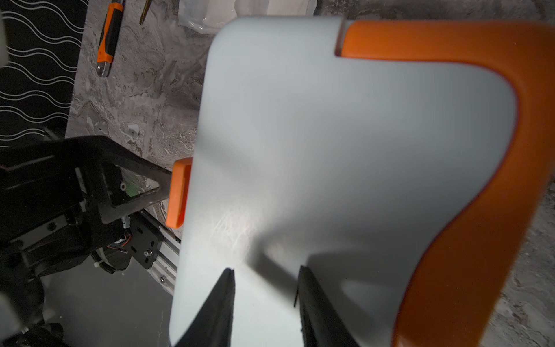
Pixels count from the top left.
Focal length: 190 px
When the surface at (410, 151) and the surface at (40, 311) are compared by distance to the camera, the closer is the surface at (410, 151).
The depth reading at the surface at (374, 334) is 3.3 inches.
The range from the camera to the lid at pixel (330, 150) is 3.4 inches.
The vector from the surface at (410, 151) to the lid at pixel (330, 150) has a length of 1.2 inches.
